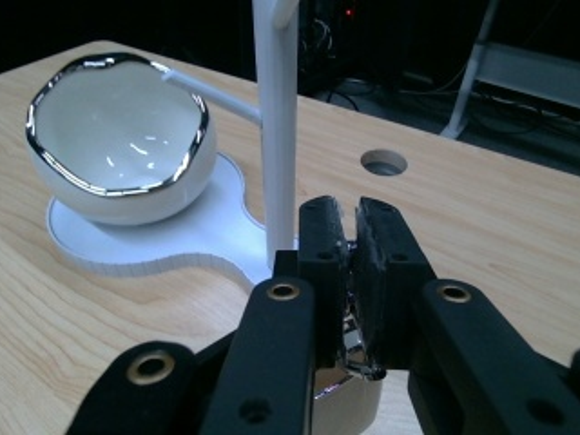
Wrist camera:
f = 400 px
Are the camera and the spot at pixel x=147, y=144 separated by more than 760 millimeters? no
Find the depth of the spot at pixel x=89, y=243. 31.7 centimeters, roughly.
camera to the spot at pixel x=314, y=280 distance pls Close to 8.1 centimeters.
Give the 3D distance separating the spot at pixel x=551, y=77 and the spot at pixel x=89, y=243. I get 153.3 centimeters.
